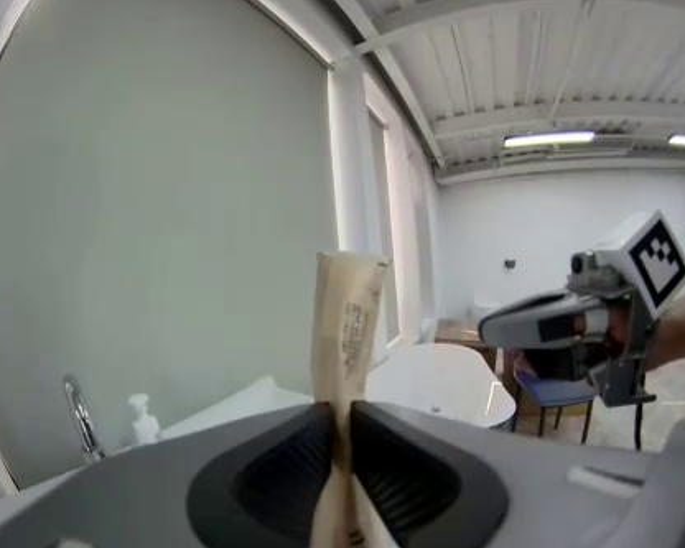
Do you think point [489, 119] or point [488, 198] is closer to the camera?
Point [489, 119]

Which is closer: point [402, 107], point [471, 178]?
Point [402, 107]

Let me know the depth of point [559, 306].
0.17m

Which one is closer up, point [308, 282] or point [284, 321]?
Point [284, 321]

